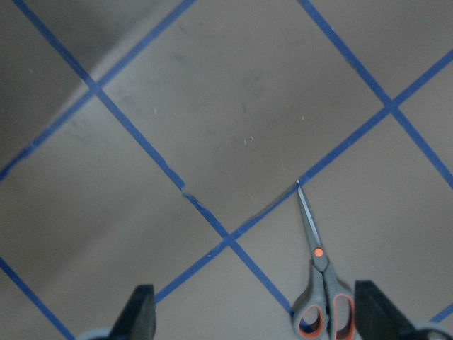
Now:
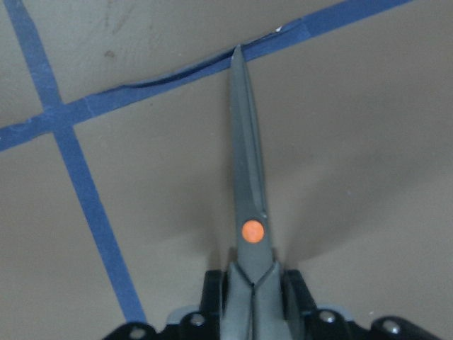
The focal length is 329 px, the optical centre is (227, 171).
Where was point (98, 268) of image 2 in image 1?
[263, 288]
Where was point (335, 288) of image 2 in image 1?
[356, 263]
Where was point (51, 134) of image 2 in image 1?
[228, 246]
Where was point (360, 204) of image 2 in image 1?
[353, 228]
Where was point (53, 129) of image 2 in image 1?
[228, 244]
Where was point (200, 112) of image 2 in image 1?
[280, 218]
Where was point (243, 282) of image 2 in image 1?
[320, 274]
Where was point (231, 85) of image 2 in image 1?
[288, 205]
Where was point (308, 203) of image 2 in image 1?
[333, 235]
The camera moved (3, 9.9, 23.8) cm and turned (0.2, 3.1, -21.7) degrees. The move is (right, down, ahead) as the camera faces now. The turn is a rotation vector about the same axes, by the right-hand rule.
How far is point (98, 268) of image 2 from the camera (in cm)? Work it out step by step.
Match in image 1: (263, 288)
Lens distortion: small
With the camera's turn undone = (263, 288) rotated by (-0.2, -3.1, 21.7) degrees = (200, 291)
Parallax in x = 200 − 98 = 102 px
Pixels from centre = 200 − 227 = -27 px
Depth = (focal length × move right − pixels from centre × move ahead) / parallax = (329 × 3 − (-27) × 23.8) / 102 = (987 − (-642.6)) / 102 = 1629.6 / 102 = 16.0 cm
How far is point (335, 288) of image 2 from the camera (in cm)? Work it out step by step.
Match in image 1: (356, 263)
Lens distortion: small
With the camera's turn undone = (356, 263) rotated by (-0.2, -3.1, 21.7) degrees = (294, 300)
Parallax in x = 294 − 335 = -41 px
Pixels from centre = 294 − 227 = 67 px
Depth = (focal length × move right − pixels from centre × move ahead) / parallax = (329 × 3 − 67 × 23.8) / (-41) = (987 − 1594.6) / (-41) = -607.6 / (-41) = 14.8 cm
